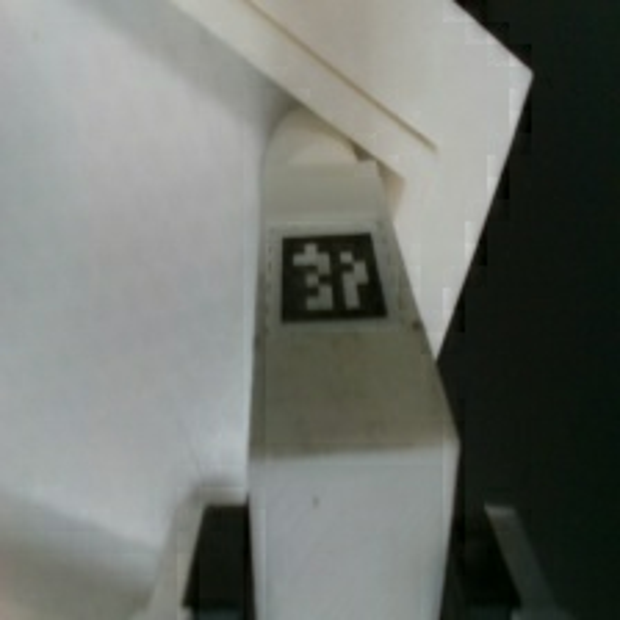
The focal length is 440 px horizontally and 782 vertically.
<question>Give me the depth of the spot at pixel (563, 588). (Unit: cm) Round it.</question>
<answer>It's about 23 centimetres away.</answer>
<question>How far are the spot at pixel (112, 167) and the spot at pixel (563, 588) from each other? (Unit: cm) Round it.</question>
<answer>It's about 24 centimetres.</answer>
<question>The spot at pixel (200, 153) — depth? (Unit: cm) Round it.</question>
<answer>Close to 14 centimetres.</answer>
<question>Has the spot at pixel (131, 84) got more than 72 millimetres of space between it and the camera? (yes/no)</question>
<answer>yes</answer>
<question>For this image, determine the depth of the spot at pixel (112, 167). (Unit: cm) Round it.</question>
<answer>Estimated at 14 centimetres.</answer>
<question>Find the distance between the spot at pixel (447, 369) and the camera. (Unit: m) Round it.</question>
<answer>The depth is 0.18 metres.</answer>
